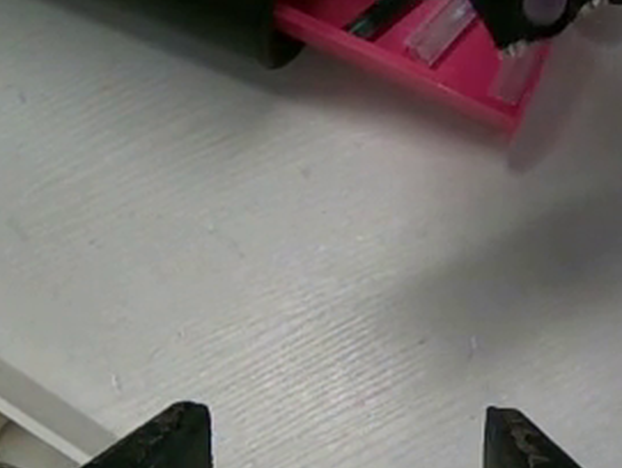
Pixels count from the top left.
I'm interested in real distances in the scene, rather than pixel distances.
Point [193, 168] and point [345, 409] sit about 11.8 centimetres from each other.
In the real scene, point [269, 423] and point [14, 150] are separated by 16.0 centimetres, point to point.
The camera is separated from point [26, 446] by 34.2 centimetres.
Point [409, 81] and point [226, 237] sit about 9.5 centimetres from each other.
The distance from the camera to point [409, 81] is 34.5 centimetres.
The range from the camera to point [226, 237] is 36.8 centimetres.
